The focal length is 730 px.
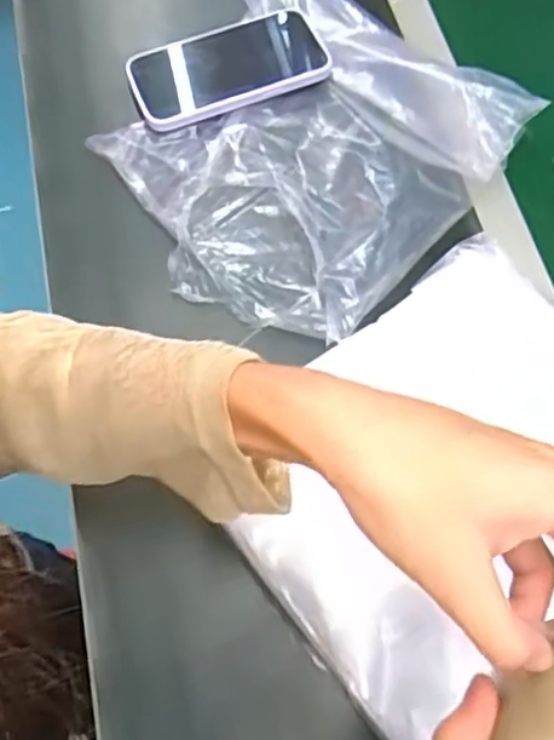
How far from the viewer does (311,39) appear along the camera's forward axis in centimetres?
56.5

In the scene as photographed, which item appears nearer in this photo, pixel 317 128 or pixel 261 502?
pixel 261 502

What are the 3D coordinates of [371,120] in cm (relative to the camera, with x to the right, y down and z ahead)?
(7.1, -18.6, 53.2)

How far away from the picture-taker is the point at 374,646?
14.82 inches

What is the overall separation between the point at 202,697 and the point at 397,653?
177 millimetres

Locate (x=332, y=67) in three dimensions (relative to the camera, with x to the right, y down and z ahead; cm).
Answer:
(4.3, -23.3, 54.7)

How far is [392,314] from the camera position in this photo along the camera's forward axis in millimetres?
479

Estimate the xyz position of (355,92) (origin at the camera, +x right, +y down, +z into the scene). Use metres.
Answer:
(0.060, -0.213, 0.545)

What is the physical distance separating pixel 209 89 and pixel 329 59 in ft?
0.31

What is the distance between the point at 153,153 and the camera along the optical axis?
52.3cm

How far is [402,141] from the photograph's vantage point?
51.2 cm

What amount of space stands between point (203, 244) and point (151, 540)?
0.689 ft

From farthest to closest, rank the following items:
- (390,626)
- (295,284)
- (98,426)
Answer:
(295,284)
(390,626)
(98,426)

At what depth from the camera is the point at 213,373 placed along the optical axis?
0.28m

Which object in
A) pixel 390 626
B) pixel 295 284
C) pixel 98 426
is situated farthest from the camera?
pixel 295 284

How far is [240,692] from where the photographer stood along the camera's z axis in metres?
0.49

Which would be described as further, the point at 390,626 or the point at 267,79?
the point at 267,79

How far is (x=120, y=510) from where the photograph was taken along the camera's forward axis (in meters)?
0.51

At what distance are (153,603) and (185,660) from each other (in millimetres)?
43

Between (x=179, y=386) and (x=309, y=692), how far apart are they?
0.29 meters

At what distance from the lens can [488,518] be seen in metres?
0.23

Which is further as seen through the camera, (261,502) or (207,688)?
(207,688)

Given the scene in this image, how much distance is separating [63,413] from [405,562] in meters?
0.16
